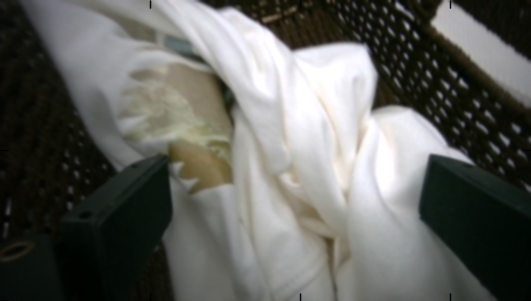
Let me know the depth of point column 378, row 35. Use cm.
24.0

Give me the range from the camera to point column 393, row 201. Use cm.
11.3

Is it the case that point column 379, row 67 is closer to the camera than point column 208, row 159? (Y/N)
N

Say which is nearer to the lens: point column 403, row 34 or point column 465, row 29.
point column 403, row 34

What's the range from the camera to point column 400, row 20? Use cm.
21.0

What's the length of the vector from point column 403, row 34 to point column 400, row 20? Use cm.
1.1

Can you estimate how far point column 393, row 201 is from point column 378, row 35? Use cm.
18.3

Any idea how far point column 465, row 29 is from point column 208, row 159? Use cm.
30.0

